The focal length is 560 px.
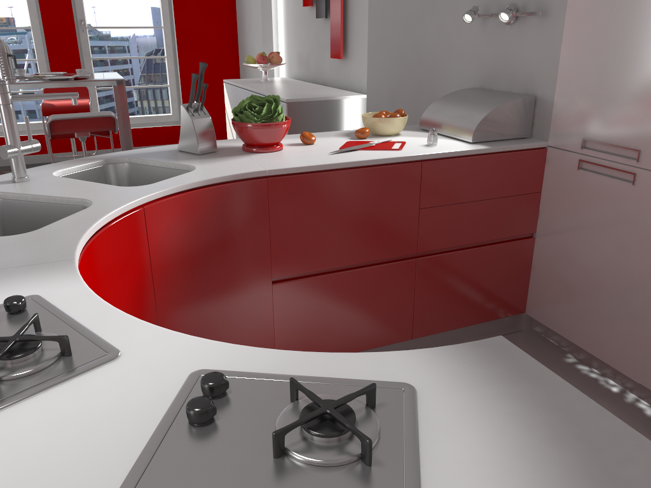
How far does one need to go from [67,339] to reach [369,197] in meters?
1.41

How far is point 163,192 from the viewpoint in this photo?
165 cm

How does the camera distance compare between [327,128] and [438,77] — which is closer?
[438,77]

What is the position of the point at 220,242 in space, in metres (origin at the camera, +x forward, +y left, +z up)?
(1.86, 0.35, 0.01)

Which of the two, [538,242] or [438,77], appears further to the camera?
[438,77]

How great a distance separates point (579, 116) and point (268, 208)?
1235 millimetres

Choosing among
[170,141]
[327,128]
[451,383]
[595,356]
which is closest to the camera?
[451,383]

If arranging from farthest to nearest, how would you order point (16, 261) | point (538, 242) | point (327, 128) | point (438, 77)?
point (327, 128)
point (438, 77)
point (538, 242)
point (16, 261)

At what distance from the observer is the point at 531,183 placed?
7.69ft

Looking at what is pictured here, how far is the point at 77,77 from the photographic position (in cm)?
410

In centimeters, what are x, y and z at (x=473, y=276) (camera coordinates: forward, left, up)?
(239, -63, -14)

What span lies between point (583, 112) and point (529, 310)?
911 millimetres

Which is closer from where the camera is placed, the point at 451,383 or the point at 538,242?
the point at 451,383

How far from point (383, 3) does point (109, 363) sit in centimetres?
309

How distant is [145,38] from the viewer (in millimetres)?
6151

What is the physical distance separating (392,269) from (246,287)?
23.2 inches

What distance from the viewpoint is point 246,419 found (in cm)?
66

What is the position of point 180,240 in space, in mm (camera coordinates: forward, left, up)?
(1743, 447, 11)

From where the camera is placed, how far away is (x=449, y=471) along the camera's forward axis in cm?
59

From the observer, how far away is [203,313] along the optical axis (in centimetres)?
188

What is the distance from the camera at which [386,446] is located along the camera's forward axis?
2.03 feet

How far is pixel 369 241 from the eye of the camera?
2.12 m

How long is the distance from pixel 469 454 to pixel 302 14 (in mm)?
5049
